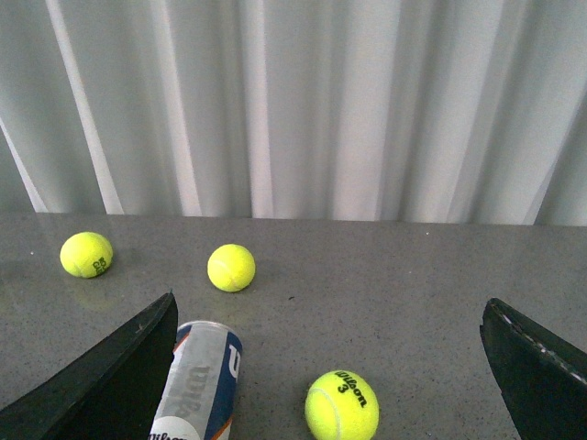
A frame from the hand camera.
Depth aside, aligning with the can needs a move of 0.090 metres to the left and 0.213 metres down.
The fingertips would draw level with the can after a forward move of 0.105 metres.
